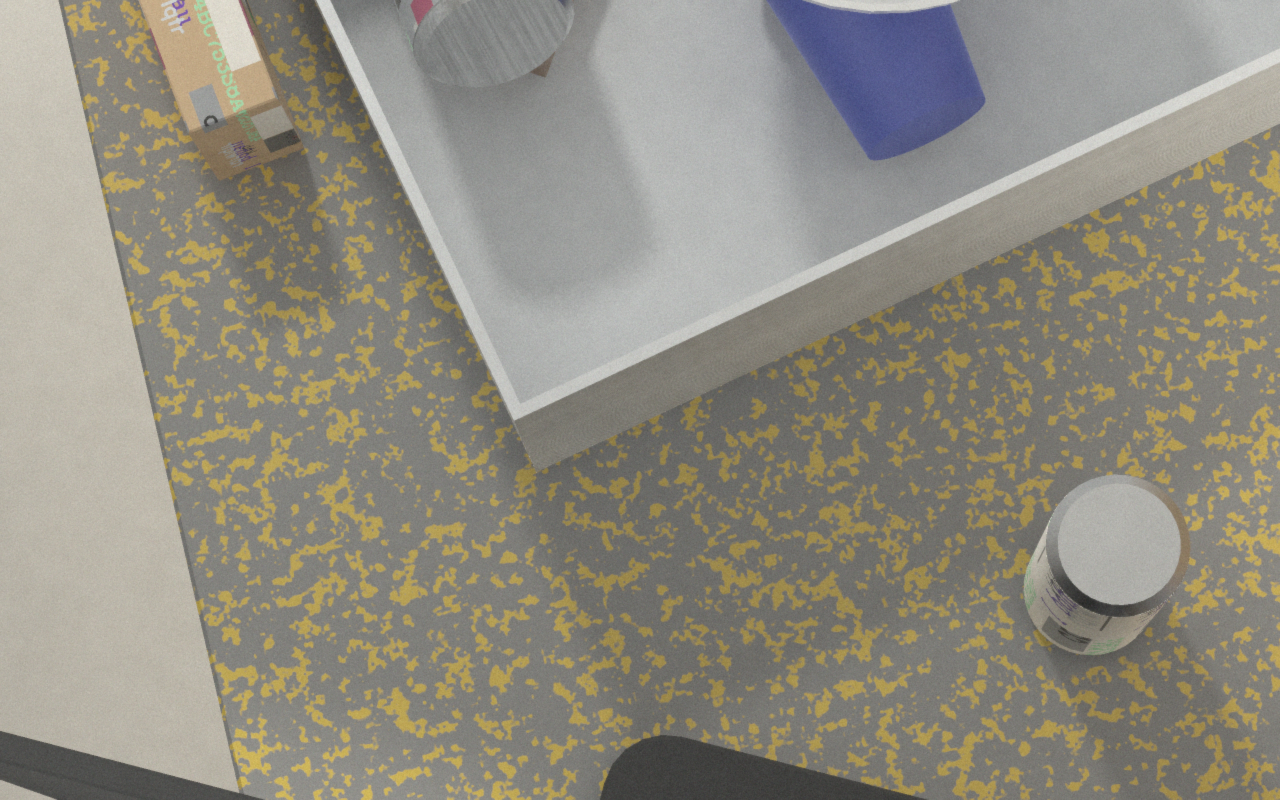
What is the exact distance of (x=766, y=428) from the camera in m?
1.454

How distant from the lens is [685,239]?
1466 millimetres

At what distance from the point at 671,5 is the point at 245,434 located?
0.826 ft

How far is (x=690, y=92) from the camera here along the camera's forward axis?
1.477 meters

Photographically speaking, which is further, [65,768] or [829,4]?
[829,4]

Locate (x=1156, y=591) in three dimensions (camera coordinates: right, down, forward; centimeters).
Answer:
(18.9, 7.0, 130.1)

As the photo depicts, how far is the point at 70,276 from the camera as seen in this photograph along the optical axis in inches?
84.77

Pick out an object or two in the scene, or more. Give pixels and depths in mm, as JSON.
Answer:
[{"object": "can", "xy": [1106, 564], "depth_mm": 1303}]

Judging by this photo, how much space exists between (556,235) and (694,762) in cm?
22.5

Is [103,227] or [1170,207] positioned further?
[103,227]

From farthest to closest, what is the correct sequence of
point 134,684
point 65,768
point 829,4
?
point 134,684, point 829,4, point 65,768

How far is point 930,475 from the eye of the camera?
4.748 ft

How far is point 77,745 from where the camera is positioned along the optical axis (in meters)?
2.101

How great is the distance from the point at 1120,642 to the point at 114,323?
3.007 feet

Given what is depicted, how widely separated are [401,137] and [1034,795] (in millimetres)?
375

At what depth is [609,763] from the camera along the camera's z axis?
1.431 meters

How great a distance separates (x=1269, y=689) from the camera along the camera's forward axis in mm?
1426

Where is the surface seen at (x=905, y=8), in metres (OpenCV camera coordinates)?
(0.100, -0.147, 1.334)
